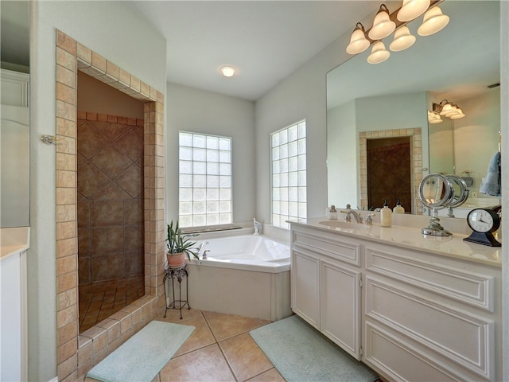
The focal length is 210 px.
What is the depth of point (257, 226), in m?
3.414
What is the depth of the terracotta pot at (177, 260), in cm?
212.1
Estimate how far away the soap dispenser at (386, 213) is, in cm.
170.8
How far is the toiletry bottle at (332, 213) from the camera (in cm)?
211.5
